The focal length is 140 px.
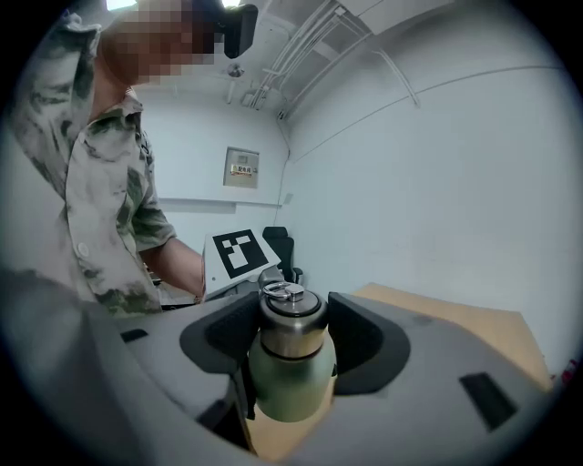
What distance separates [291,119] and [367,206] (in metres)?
2.072

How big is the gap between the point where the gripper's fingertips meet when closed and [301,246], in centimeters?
178.4

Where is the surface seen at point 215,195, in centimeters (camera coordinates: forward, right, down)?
(168.4, -104.5, -47.0)

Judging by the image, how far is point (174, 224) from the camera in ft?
4.955

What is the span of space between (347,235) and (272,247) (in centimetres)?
111.1

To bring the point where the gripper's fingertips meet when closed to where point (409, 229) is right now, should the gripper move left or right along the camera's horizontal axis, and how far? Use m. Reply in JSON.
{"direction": "right", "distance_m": 0.801}

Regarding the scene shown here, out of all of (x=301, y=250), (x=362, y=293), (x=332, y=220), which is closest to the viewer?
(x=362, y=293)

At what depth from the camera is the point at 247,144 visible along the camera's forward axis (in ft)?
6.008

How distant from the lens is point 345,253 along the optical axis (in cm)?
124.7

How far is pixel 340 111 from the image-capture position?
1.215m

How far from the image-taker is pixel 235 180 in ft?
5.952

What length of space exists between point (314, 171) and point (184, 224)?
1.852 m

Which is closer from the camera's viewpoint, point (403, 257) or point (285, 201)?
point (403, 257)

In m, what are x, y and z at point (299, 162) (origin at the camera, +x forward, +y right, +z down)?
(1.906, 0.092, -0.997)

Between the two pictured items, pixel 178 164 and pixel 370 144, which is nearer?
pixel 370 144

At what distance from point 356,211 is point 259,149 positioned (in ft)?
5.654

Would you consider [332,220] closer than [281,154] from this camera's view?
Yes

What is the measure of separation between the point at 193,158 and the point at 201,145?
231 mm

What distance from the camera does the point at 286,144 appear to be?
83.83 inches

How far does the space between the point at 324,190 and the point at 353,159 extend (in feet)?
1.497

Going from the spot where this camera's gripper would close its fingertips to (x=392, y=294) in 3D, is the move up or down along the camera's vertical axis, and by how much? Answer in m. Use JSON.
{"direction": "down", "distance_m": 0.367}

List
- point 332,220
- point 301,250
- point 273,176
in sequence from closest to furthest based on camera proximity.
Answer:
point 332,220 < point 301,250 < point 273,176

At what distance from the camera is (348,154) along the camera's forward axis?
1197 mm

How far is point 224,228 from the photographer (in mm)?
1838

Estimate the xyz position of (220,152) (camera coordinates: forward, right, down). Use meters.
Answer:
(1.661, -1.015, -1.095)

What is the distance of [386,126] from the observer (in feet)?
2.754

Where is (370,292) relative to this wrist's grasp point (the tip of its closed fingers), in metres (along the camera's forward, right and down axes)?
(0.694, 0.521, 0.365)
